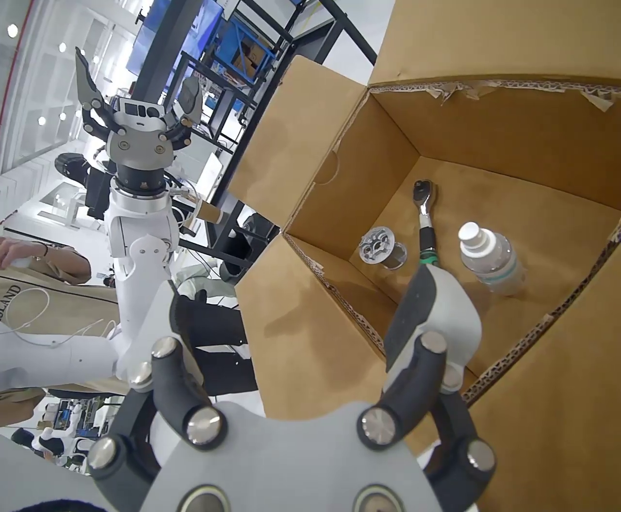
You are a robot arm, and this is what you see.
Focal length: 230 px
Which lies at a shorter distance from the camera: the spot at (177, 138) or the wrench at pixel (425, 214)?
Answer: the spot at (177, 138)
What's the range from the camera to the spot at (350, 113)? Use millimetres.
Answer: around 320 millimetres
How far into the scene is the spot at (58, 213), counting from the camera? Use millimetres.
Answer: around 3863 millimetres
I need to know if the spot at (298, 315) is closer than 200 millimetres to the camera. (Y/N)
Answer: N
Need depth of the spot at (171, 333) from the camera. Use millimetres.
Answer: around 86 millimetres
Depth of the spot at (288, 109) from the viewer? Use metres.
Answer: around 0.337 metres
